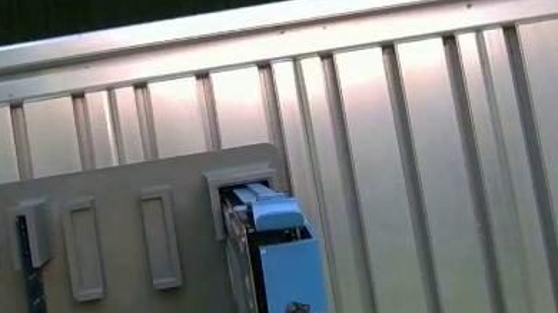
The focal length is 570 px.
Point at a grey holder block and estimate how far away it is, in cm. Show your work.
Location: (156, 197)
Endpoints: (154, 188), (167, 287)
Size in the image = √((167 - 154)² + (287 - 188)²) = 100 px
Physical size ≈ 5.9 cm
Distance = focal length × physical size / size in the image = 570 × 5.9 / 100 = 33.6 cm
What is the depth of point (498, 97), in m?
0.357
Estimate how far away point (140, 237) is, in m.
0.342
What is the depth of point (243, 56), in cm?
35.9
